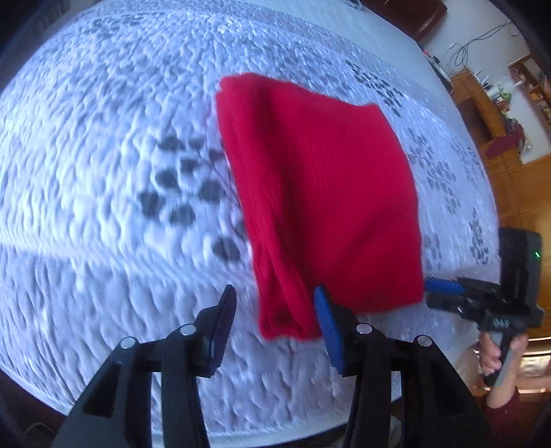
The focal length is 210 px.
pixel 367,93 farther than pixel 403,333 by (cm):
12.3
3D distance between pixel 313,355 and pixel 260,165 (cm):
16.7
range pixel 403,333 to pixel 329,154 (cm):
23.5
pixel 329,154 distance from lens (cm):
17.4
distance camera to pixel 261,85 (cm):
17.8
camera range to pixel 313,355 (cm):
16.3
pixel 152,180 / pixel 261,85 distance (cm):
14.2
